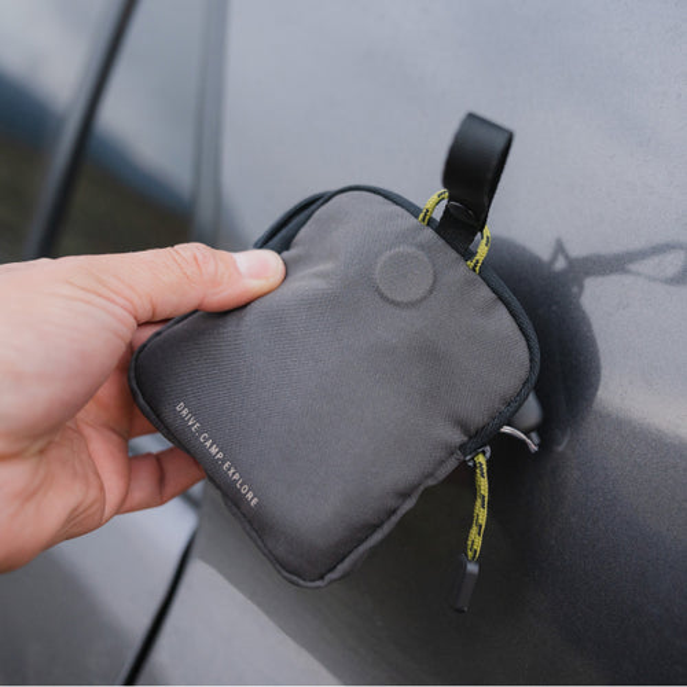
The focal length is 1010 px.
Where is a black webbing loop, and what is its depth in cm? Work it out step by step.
Pixel: (471, 177)
Edges: (455, 248), (487, 120)
Span in pixels = sqrt((487 - 455)^2 + (248 - 120)^2) = 132 px
Actual span ≈ 4.5 cm
Depth = focal length * actual span / span in pixels = 1010 * 4.5 / 132 = 34.4 cm
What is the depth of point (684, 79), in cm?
34.9
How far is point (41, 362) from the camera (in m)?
0.400
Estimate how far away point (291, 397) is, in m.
0.372
